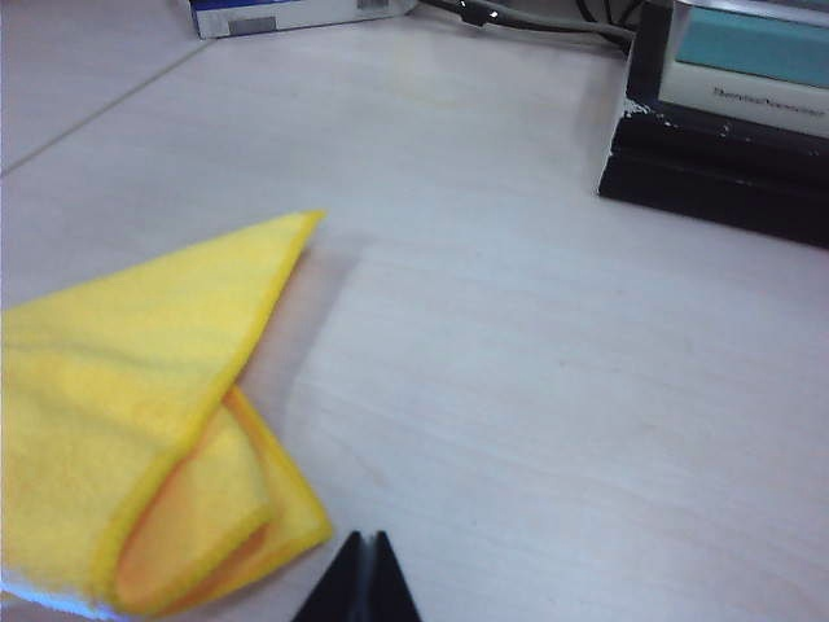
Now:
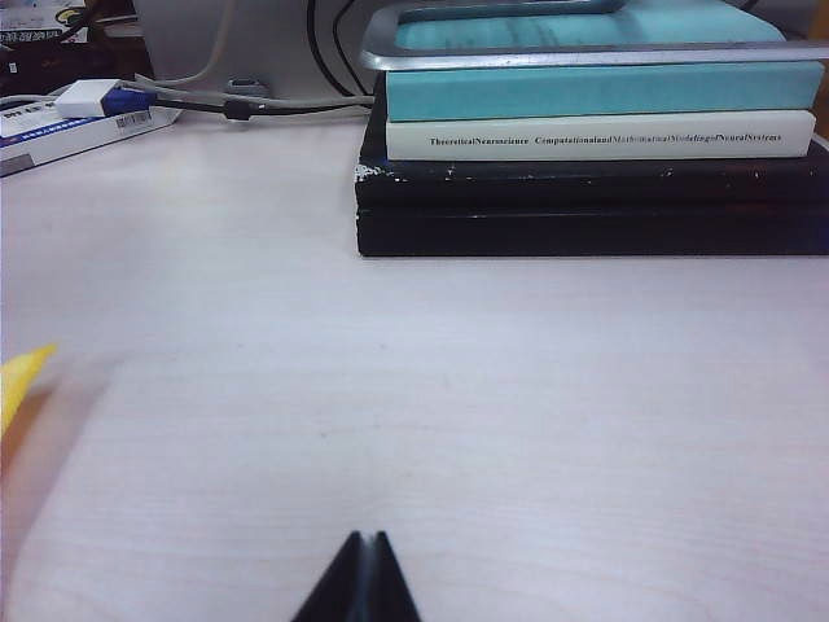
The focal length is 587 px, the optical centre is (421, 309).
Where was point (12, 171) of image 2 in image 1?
[255, 31]
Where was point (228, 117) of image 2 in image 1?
[464, 19]
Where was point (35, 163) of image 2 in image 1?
[278, 28]
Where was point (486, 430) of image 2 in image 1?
[730, 407]
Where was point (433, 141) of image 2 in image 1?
[717, 92]
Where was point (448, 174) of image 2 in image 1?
[724, 130]
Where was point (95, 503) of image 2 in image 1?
[352, 366]
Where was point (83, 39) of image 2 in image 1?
out of view
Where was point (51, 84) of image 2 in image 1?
out of view
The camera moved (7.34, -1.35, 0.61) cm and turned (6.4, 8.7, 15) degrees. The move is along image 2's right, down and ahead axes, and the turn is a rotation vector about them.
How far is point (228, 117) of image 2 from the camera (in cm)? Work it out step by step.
Match in image 1: (464, 19)
Lens distortion: small
Without the rotation = (464, 19) rotated by (-6.4, -8.7, -15) degrees = (310, 104)
Disparity in x = 310 - 228 = 82 px
Pixels from centre = 310 - 421 = -111 px
Depth = (focal length * move right - pixels from centre * move ahead) / disparity = (587 * 7.34 - (-111) * 0.61) / 82 = (4308.58 - (-67.71)) / 82 = 4376.29 / 82 = 53.4 cm
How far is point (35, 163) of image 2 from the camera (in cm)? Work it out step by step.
Match in image 1: (278, 28)
Lens distortion: small
Without the rotation = (278, 28) rotated by (-6.4, -8.7, -15) degrees = (127, 149)
Disparity in x = 127 - 35 = 92 px
Pixels from centre = 127 - 421 = -294 px
Depth = (focal length * move right - pixels from centre * move ahead) / disparity = (587 * 7.34 - (-294) * 0.61) / 92 = (4308.58 - (-179.34)) / 92 = 4487.92 / 92 = 48.8 cm
